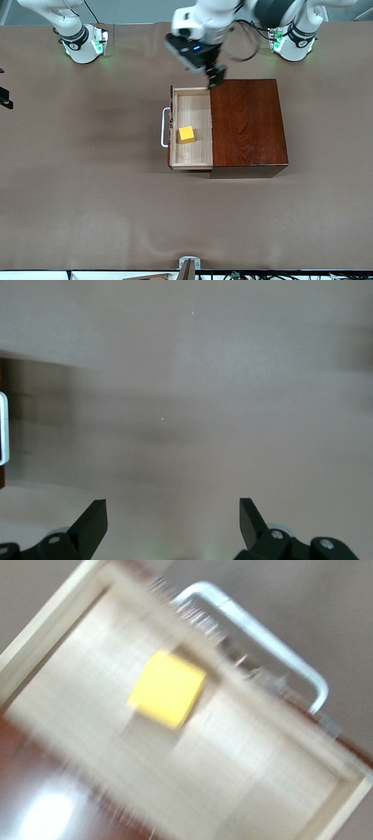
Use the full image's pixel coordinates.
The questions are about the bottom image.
Edge to edge, the block seen at (168, 690) spans 5.9 cm.
The box seen at (0, 823) and the block seen at (168, 690) are 18.1 cm apart.
When the box seen at (0, 823) and the block seen at (168, 690) are compared by camera distance, the farther is the block.
